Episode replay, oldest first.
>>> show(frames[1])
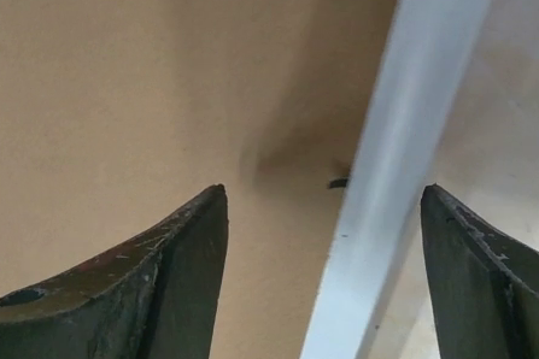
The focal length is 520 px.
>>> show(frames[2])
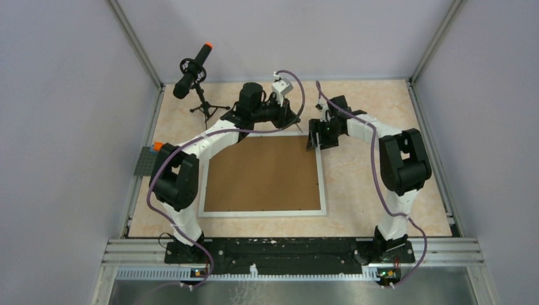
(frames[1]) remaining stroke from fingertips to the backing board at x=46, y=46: 54 millimetres
